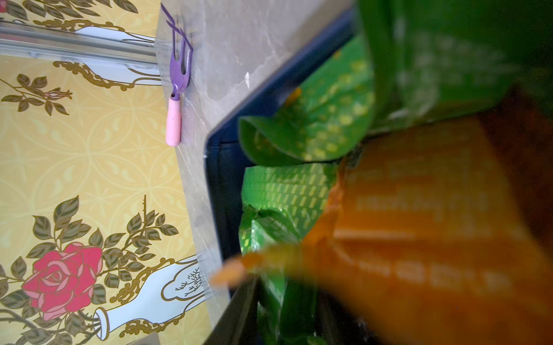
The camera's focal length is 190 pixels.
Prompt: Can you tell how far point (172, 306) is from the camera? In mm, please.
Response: About 503 millimeters from the camera.

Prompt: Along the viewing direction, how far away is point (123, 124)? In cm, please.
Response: 46.6 centimeters or so.

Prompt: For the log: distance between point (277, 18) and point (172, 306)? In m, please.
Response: I'd say 0.627 meters.

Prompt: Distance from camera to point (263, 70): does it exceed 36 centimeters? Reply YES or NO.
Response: NO

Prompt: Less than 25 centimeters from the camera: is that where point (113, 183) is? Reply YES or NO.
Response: NO

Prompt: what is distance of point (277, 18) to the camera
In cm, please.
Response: I'd say 12.8 centimeters.

